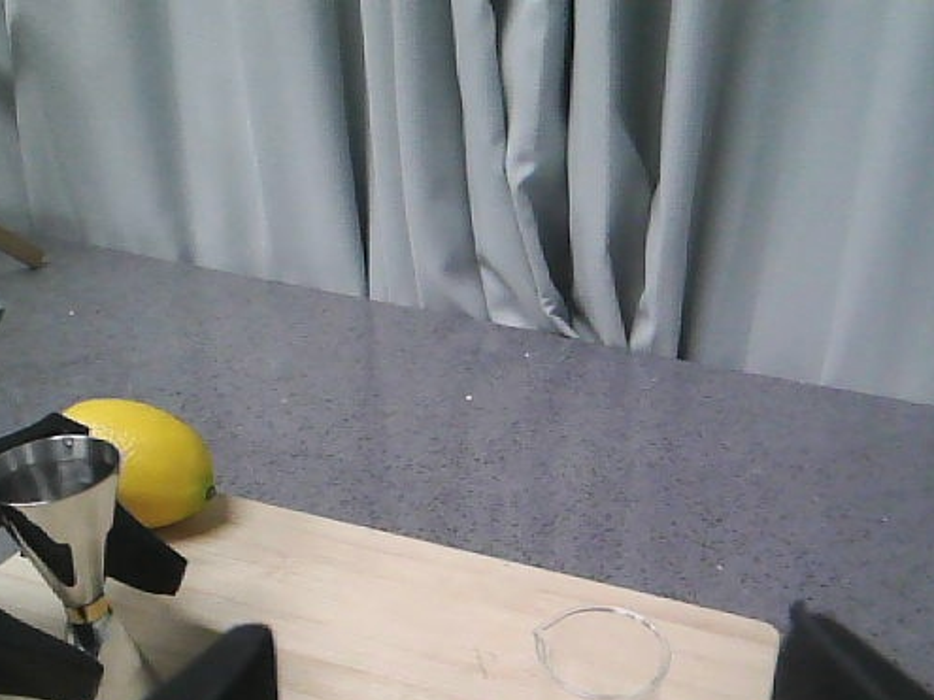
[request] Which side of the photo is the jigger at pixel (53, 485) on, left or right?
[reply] left
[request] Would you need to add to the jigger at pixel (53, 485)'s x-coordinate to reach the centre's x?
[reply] yes
